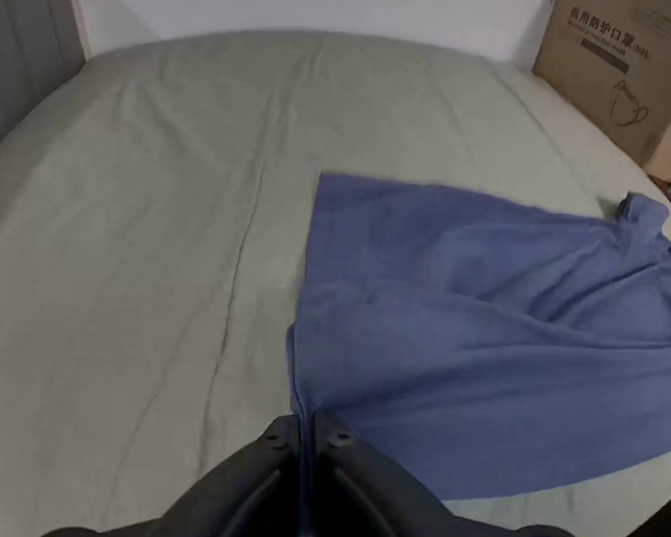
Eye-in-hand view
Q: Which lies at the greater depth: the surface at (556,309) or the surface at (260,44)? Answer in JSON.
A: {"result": "surface at (260,44)"}
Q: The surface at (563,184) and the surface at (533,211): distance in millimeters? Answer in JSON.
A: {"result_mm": 153}
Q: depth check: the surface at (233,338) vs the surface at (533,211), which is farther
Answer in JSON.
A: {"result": "surface at (533,211)"}
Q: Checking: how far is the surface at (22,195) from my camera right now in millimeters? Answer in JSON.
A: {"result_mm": 308}
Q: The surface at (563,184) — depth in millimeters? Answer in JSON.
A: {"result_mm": 441}
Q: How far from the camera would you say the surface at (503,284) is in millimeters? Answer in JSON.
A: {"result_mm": 284}
